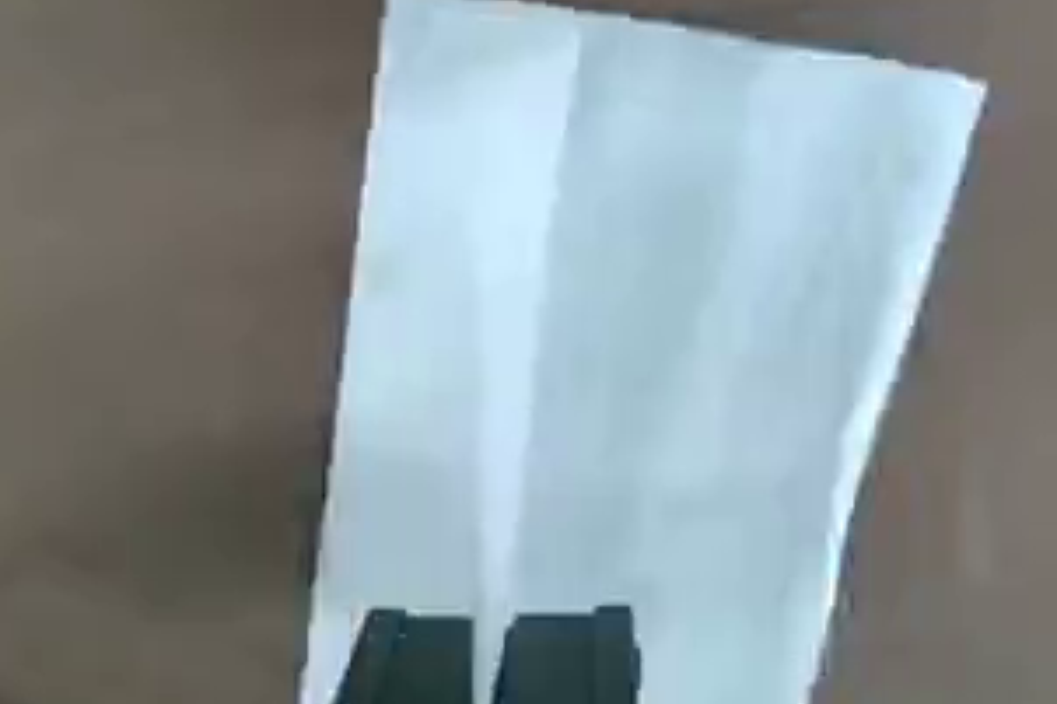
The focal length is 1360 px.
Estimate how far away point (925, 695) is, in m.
0.240
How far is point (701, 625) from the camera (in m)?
0.237
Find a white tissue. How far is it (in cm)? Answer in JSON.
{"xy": [624, 348], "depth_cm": 21.7}
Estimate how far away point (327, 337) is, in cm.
20.7
